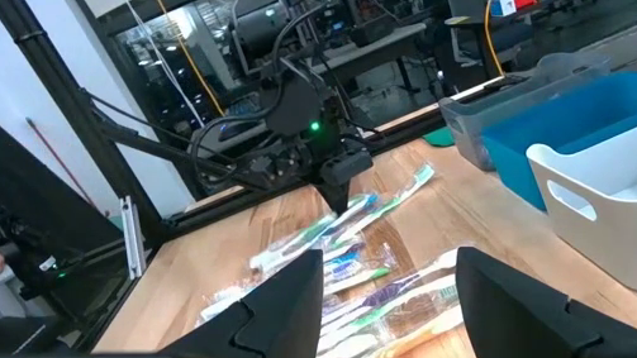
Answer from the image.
Relative to the camera, the spot at (x=503, y=115) sits at a depth of 481 millimetres.
From where the picture was taken, the spot at (x=245, y=139) is about 1161 millimetres away.
The spot at (x=57, y=185) appears at a camera distance of 3282 millimetres.
When the spot at (x=466, y=252) and the spot at (x=150, y=74) are compared by distance to the camera, the closer is the spot at (x=466, y=252).
Seen from the camera, the spot at (x=483, y=134) lies at a depth of 466 millimetres.
